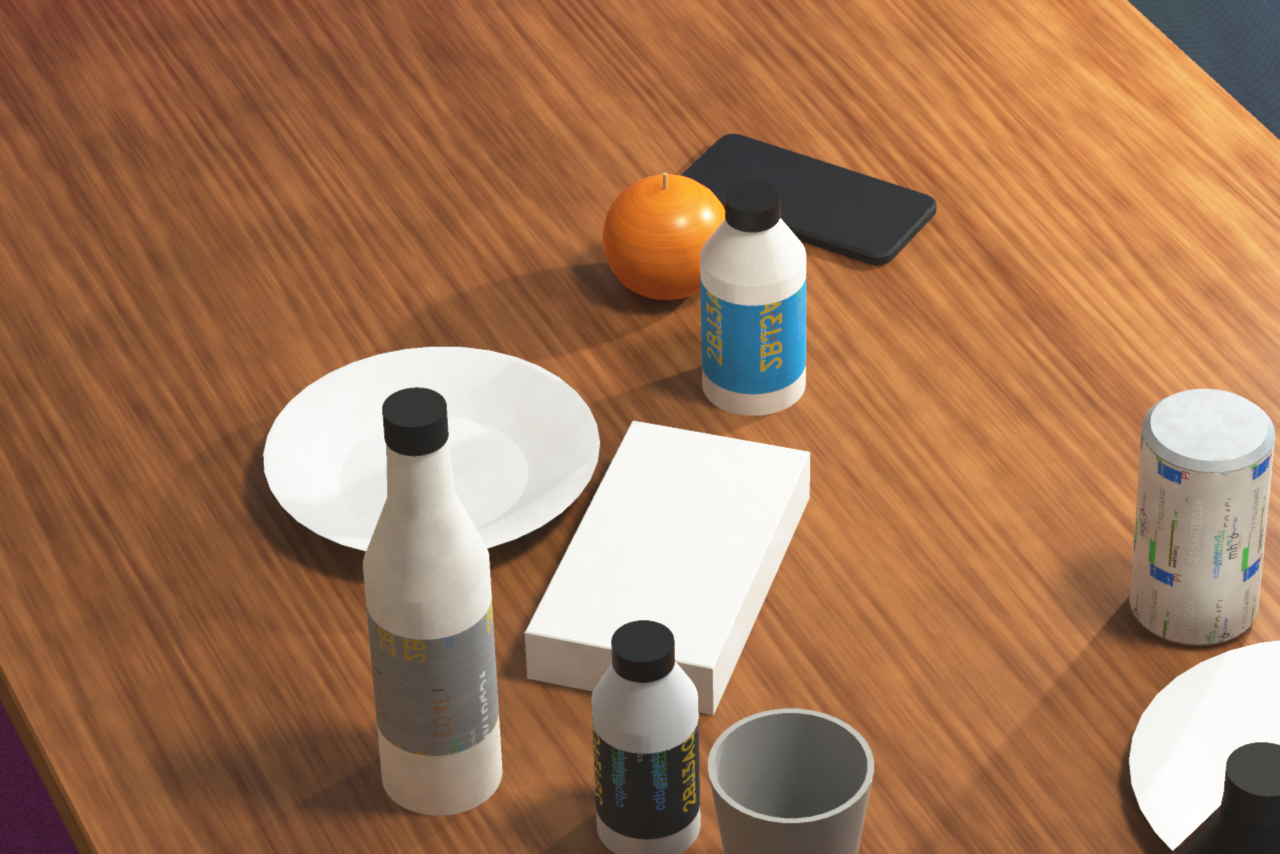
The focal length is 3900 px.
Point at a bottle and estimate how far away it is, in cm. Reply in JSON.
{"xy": [430, 622], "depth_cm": 183.7}
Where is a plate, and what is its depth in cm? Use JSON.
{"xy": [494, 441], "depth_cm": 213.9}
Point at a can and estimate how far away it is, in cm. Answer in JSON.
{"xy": [1201, 516], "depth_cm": 194.1}
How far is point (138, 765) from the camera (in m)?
1.95
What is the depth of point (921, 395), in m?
2.17
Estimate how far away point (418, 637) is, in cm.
184.3
